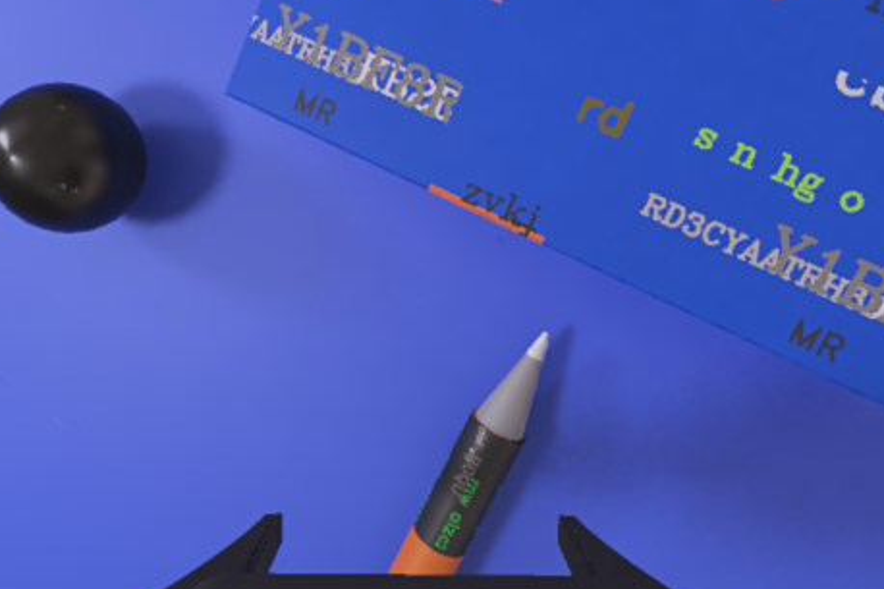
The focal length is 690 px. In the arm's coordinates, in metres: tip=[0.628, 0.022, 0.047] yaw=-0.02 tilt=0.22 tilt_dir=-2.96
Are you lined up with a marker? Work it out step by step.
Marker: pixel (473, 472)
Going straight down, the gripper lands at: (444, 476)
Gap right in the picture ≈ 0.009 m
Gap up in the picture ≈ 0.004 m
Picture right, in the arm's axes = (cos(yaw), sin(yaw)) = (cos(-0.02), sin(-0.02)) = (1.000, -0.020)
Picture up, in the arm's axes = (-sin(yaw), cos(yaw)) = (0.020, 1.000)
Move = gap right × picture right + gap up × picture up = 0.009 × (1.000, -0.020) + 0.004 × (0.020, 1.000) = (0.009, 0.004) m
Target = tip + move = (0.628, 0.022) + (0.009, 0.004) = (0.637, 0.026) m
Distance to move = √(0.009² + 0.004²) = 0.010 m
Lined up (within 0.02 m)? 0.010 < 0.02, so yes
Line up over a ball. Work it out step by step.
Ball: pixel (64, 157)
Going straight down, the gripper lands at: (444, 476)
Gap right in the picture ≈ -0.097 m
Gap up in the picture ≈ 0.087 m
Picture right, in the arm's axes = (cos(yaw), sin(yaw)) = (cos(-0.02), sin(-0.02)) = (1.000, -0.020)
Picture up, in the arm's axes = (-sin(yaw), cos(yaw)) = (0.020, 1.000)
Move = gap right × picture right + gap up × picture up = -0.097 × (1.000, -0.020) + 0.087 × (0.020, 1.000) = (-0.095, 0.089) m
Target = tip + move = (0.628, 0.022) + (-0.095, 0.089) = (0.533, 0.111) m
Distance to move = √((-0.095)² + 0.089²) = 0.130 m
Lined up to begin with (within 0.02 m)? 0.130 ≥ 0.02, so no
